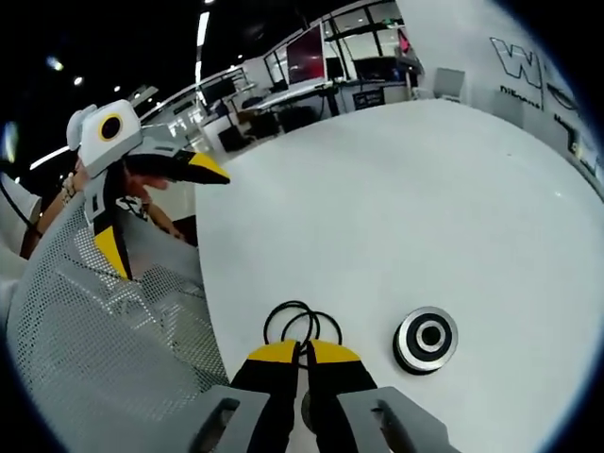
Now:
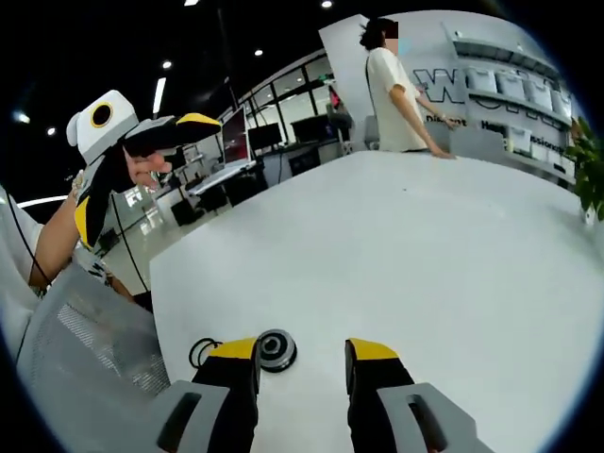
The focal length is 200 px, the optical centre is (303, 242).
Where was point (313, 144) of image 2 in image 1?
[379, 84]
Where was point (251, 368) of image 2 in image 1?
on the gripper
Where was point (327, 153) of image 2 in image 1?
[393, 95]
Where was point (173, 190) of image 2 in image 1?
[220, 117]
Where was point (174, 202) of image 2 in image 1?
[221, 129]
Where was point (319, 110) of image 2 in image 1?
[384, 52]
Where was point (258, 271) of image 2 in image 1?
[368, 203]
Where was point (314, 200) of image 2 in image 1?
[413, 133]
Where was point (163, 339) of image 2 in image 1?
[214, 293]
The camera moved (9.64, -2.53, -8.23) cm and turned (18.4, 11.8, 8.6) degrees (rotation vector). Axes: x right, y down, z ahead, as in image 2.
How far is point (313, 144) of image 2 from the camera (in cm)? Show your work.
Same point in image 1: (379, 84)
Lens distortion: too large to triangulate
Depth by eye ≈ 217.4 cm
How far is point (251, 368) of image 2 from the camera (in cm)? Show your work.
Same point in image 1: it moves with the camera, so can't triangulate
Depth by eye ≈ 7.4 cm
